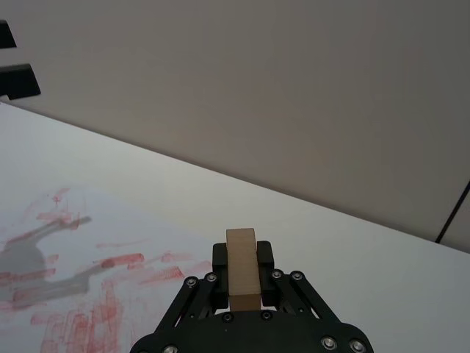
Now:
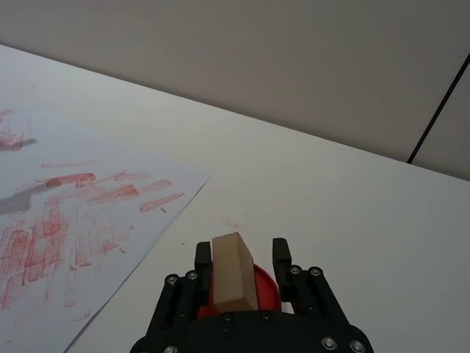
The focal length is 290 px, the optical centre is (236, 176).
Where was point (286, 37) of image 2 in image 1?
[315, 126]
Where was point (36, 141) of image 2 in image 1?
[90, 219]
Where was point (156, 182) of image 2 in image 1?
[199, 263]
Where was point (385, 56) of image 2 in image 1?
[408, 147]
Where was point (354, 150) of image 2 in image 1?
[382, 229]
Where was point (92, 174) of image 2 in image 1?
[141, 255]
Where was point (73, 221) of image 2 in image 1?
[127, 305]
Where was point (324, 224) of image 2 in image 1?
[359, 312]
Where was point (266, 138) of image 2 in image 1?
[297, 216]
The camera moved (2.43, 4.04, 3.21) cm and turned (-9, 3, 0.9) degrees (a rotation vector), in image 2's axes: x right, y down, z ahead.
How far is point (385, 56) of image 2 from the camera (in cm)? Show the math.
In image 1: (408, 147)
Lens distortion: small
With the camera's turn undone = (408, 147) rotated by (9, -3, -0.9) degrees = (392, 99)
Disparity in y = 99 - 56 = 43 px
Pixels from centre = 99 - 176 = -77 px
Depth = (focal length * move down - pixels from centre * move ahead) / disparity = (290 * 4.04 - (-77) * 3.21) / 43 = (1171.6 - (-247.17)) / 43 = 1418.77 / 43 = 33.0 cm
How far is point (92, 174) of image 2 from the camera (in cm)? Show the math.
In image 1: (141, 255)
Lens distortion: small
With the camera's turn undone = (141, 255) rotated by (9, -3, -0.9) degrees = (128, 210)
Disparity in x = 128 - 92 = 36 px
Pixels from centre = 128 - 236 = -108 px
Depth = (focal length * move right - pixels from centre * move ahead) / disparity = (290 * 2.43 - (-108) * 3.21) / 36 = (704.7 - (-346.68)) / 36 = 1051.38 / 36 = 29.2 cm
